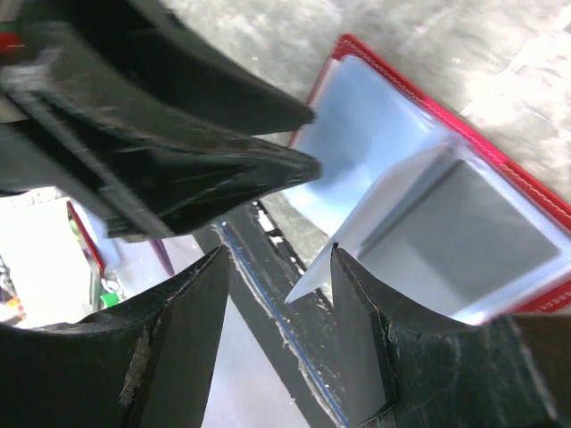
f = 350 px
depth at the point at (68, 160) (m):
0.119
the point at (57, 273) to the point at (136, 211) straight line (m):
1.106
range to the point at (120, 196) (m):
0.136
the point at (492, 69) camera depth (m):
0.140
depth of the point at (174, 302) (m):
0.087
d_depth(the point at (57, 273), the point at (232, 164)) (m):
0.880
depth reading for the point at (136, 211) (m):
0.146
